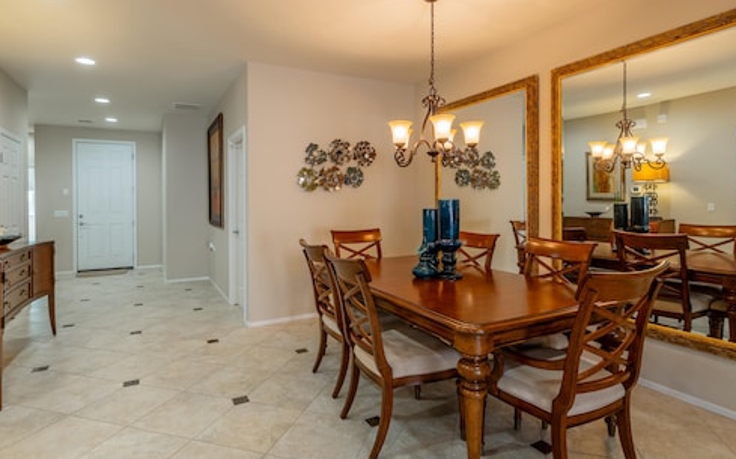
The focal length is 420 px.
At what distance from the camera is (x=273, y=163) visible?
13.5ft

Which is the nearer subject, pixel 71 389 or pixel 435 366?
pixel 435 366

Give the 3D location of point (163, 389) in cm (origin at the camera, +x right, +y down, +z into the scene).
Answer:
(-135, 105, 275)

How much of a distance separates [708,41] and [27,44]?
197 inches

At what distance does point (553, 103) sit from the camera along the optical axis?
326cm

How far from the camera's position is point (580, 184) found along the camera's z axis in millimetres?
3242

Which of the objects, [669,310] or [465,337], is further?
[669,310]

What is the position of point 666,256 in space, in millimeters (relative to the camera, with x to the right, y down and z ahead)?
(1889, 170, 2693)

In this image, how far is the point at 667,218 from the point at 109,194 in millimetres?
8084

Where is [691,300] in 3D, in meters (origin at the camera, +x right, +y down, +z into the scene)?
(1.97, 0.43, 2.59)

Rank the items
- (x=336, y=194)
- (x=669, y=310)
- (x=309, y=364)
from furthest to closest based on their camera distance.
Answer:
(x=336, y=194), (x=309, y=364), (x=669, y=310)

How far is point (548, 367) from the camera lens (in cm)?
171

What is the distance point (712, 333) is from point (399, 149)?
2.21 meters

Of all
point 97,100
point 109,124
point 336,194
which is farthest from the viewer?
point 109,124

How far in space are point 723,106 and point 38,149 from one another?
8.78 metres

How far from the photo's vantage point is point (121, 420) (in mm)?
2346

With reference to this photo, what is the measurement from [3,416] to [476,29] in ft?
13.4

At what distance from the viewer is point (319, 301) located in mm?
2852

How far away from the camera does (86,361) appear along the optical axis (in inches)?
126

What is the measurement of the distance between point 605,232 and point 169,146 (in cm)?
596

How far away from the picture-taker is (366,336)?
2.08 metres

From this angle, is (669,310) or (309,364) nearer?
(669,310)

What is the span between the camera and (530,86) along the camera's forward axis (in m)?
3.44
